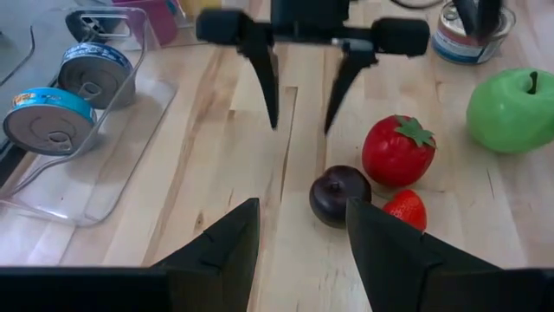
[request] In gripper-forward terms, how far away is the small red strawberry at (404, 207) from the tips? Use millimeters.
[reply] 123
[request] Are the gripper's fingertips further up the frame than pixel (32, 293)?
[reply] yes
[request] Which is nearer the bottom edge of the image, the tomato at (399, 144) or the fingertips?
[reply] the fingertips
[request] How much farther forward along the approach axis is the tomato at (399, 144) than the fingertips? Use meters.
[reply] 0.142
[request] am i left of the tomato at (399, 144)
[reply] yes
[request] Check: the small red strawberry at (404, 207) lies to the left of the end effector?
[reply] no
